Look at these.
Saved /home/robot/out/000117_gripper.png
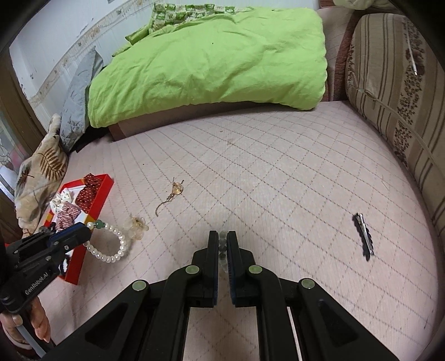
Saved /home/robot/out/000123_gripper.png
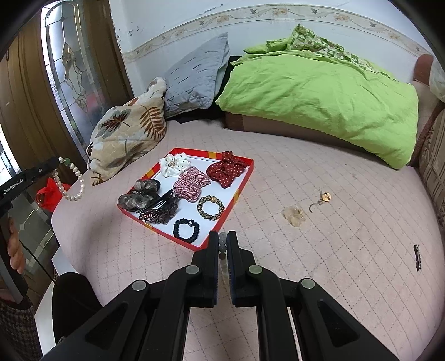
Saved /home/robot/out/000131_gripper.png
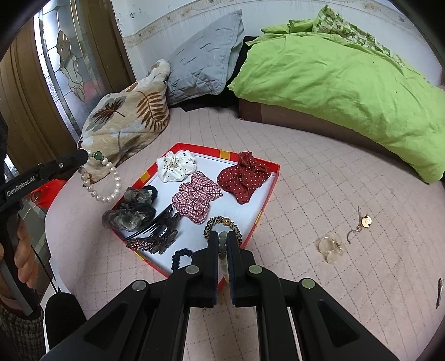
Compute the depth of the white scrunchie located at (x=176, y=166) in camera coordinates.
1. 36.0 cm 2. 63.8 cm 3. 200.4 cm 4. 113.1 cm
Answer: 1
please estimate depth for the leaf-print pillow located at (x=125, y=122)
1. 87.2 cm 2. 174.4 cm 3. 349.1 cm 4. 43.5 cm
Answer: 4
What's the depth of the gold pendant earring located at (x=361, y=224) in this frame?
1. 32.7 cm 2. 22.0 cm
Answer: 2
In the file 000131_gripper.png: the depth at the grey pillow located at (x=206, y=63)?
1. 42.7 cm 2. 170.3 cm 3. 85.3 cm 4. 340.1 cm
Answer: 1
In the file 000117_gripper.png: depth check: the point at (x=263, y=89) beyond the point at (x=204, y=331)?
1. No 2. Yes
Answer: 2
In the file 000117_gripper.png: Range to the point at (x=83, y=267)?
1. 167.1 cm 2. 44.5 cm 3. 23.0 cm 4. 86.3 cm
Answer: 3
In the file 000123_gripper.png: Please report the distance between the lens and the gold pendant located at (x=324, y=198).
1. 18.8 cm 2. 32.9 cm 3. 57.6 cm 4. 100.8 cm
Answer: 2
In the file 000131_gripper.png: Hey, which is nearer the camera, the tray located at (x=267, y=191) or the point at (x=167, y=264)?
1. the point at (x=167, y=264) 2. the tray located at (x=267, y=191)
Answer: 1
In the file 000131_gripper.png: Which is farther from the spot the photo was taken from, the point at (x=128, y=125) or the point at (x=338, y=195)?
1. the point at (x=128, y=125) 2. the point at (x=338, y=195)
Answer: 1
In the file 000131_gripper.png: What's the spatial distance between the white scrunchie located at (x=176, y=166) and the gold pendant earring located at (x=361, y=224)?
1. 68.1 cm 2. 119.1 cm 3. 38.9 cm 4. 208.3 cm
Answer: 3
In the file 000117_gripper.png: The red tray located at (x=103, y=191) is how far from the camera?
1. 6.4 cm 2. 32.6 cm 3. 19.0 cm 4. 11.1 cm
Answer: 2
